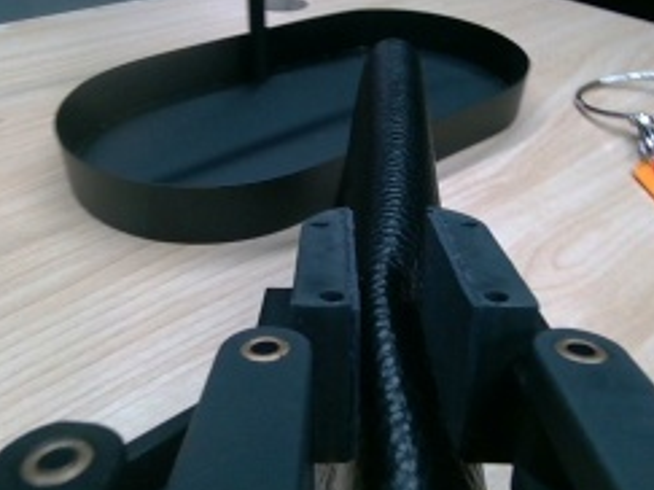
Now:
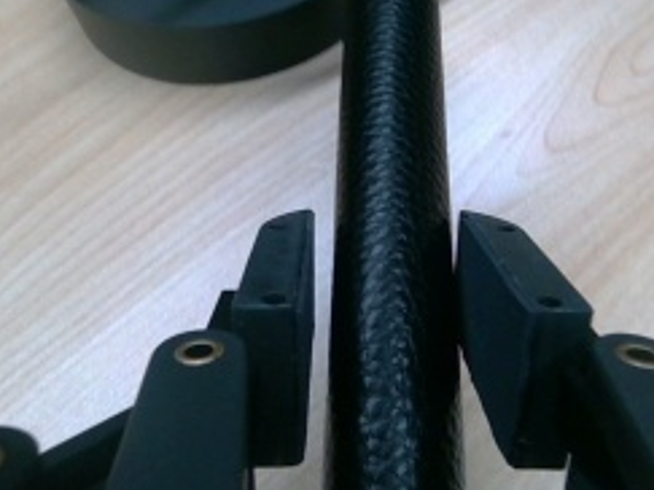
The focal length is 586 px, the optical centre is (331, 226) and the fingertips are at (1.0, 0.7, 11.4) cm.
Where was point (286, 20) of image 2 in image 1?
[262, 191]
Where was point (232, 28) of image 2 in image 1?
[218, 191]
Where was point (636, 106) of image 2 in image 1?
[560, 292]
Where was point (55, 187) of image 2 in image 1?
[7, 314]
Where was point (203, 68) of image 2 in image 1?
[180, 224]
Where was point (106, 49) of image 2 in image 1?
[89, 206]
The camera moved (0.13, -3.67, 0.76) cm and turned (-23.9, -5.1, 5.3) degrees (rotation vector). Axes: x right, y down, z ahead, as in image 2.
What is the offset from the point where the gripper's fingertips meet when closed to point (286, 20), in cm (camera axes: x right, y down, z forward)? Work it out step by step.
Same point in image 1: (262, 191)
Lens distortion: small
Without the rotation = (262, 191) rotated by (23.9, 5.1, -5.3) degrees = (294, -70)
Disparity in y = -70 - 20 = -90 px
Pixels from centre = -70 - 226 = -296 px
Depth = (focal length * move down - pixels from centre * move ahead) / disparity = (586 * (-3.67) - (-296) * 0.76) / (-90) = (-2150.62 - (-224.96)) / (-90) = -1925.66 / (-90) = 21.4 cm
Right of the camera = (x - centre x) * depth / focal length = (286 - 331) * 21.4 / 586 = -1.6 cm
Down from the camera = (y - centre y) * depth / focal length = (20 - 226) * 21.4 / 586 = -7.5 cm
From the fingertips = (right, down, depth) - fingertips = (-1.6, -7.5, 21.4) - (1.0, 0.7, 11.4) = (-2.6, -8.2, 10.0) cm
Between the fingers? no
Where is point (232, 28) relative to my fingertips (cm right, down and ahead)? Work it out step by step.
Same point in image 1: (218, 191)
Lens distortion: small
Without the rotation = (218, 191) rotated by (23.9, 5.1, -5.3) degrees = (247, -64)
Disparity in y = -64 - 28 = -92 px
Pixels from centre = -64 - 226 = -290 px
Depth = (focal length * move down - pixels from centre * move ahead) / disparity = (586 * (-3.67) - (-290) * 0.76) / (-92) = (-2150.62 - (-220.4)) / (-92) = -1930.22 / (-92) = 21.0 cm
Right of the camera = (x - centre x) * depth / focal length = (232 - 331) * 21.0 / 586 = -3.5 cm
Down from the camera = (y - centre y) * depth / focal length = (28 - 226) * 21.0 / 586 = -7.1 cm
From the fingertips = (right, down, depth) - fingertips = (-3.5, -7.1, 21.0) - (1.0, 0.7, 11.4) = (-4.5, -7.8, 9.6) cm
Between the fingers? no
